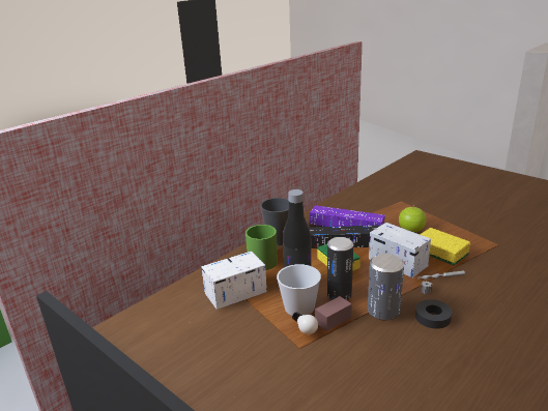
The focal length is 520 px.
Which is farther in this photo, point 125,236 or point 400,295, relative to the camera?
point 125,236

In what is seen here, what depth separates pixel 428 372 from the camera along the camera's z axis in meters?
0.90

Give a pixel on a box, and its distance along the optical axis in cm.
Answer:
(343, 217), 136.3 cm

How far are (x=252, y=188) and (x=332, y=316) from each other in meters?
0.76

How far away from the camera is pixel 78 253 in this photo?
1.28 meters

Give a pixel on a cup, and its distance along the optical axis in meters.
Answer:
(276, 216), 1.273 meters

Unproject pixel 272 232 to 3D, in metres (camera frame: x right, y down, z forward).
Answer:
(-0.002, 0.064, 1.231)

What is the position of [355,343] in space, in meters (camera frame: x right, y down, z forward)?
(0.156, 0.263, 0.978)

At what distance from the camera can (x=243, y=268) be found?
1095mm

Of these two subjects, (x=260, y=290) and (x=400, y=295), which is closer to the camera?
(x=400, y=295)

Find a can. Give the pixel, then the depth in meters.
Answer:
(385,286), 0.991 meters

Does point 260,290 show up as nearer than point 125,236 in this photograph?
Yes

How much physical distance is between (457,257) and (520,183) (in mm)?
553

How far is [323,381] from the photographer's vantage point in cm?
89.3

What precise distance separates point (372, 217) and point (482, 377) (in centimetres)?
54.6

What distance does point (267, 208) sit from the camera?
133.6 centimetres

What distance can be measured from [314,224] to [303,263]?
1.069ft

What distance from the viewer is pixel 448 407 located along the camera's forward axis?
2.722 feet

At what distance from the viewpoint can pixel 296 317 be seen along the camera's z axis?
101.5 cm

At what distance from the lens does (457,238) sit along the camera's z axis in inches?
48.85
